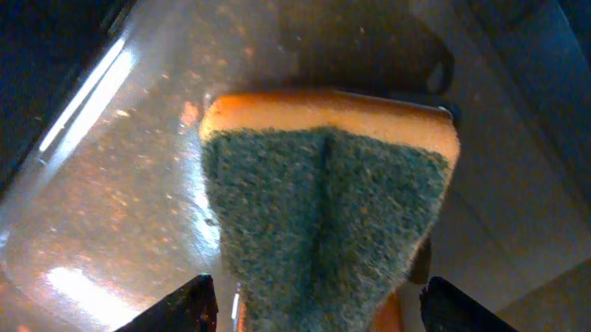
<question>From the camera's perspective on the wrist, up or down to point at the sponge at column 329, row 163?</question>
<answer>up</answer>
